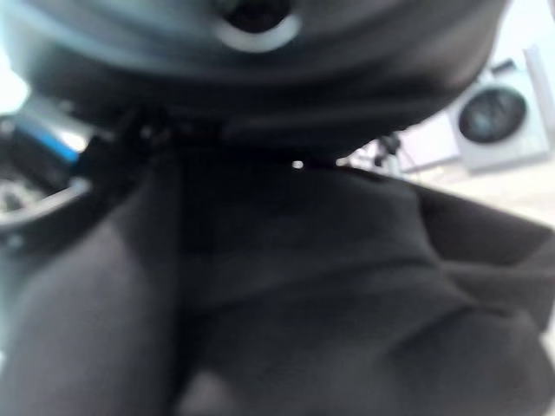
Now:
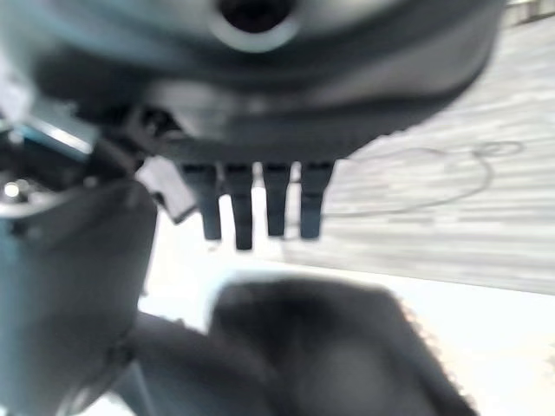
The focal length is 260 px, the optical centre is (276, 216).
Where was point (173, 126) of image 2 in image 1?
on the gripper
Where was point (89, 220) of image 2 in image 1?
on the gripper
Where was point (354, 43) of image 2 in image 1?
on the gripper
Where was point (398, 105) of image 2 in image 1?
on the gripper
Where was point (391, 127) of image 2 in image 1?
on the gripper
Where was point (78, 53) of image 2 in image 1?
on the gripper
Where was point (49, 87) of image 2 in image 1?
on the gripper
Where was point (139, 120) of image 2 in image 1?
on the gripper
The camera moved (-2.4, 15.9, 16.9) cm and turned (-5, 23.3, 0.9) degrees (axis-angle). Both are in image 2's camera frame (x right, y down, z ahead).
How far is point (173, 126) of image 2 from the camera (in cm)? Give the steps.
Same point in image 1: it moves with the camera, so can't triangulate
Depth ≈ 6.5 cm
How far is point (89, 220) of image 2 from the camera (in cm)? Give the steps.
Same point in image 1: it moves with the camera, so can't triangulate
Depth ≈ 6.4 cm
